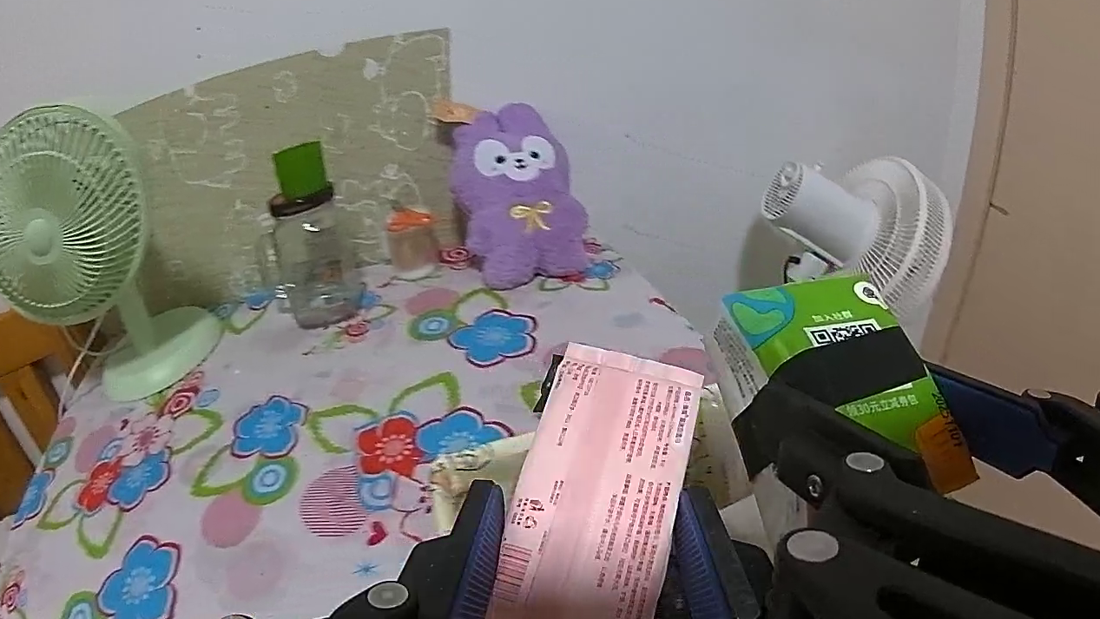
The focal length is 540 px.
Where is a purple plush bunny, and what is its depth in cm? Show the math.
Location: (519, 194)
Edge pixels: (460, 211), (569, 185)
Apparent size = √((569 - 460)² + (211 - 185)²) = 112 px
Physical size ≈ 12.4 cm
Depth = focal length · physical size / apparent size = 540 · 12.4 / 112 = 59.8 cm
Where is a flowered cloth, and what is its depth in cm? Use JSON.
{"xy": [233, 446], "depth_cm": 36.8}
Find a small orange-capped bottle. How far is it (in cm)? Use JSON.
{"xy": [412, 242], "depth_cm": 56.6}
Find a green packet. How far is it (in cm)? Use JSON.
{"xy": [811, 308], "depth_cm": 13.4}
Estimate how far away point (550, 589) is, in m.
0.107
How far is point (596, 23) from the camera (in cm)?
57.9
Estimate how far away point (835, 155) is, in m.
0.820
